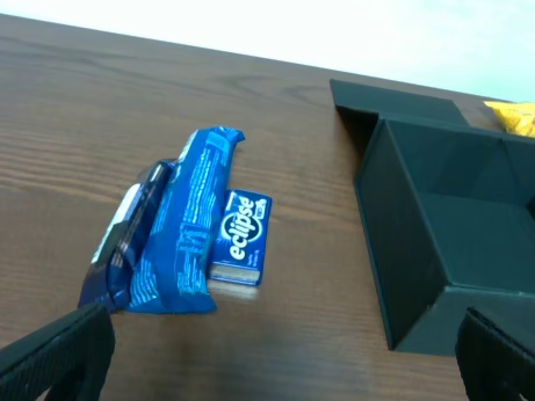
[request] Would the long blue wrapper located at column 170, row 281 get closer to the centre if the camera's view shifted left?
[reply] Yes.
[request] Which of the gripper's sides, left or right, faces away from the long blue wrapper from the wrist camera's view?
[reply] Right.
